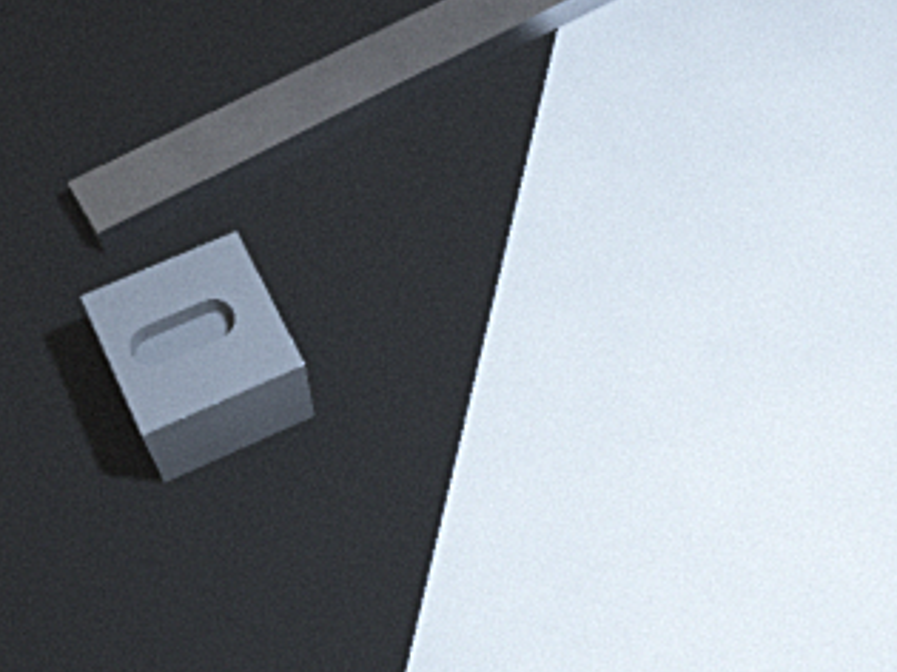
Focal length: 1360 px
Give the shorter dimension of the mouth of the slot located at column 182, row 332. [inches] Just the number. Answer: 0.7
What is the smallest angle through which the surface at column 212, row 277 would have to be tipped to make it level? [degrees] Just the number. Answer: 0
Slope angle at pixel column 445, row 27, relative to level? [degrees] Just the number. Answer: 0
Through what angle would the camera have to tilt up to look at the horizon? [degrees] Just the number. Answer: 62
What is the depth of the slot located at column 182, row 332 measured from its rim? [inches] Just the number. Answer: 0.4
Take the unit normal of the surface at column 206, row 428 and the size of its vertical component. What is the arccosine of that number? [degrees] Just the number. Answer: 90
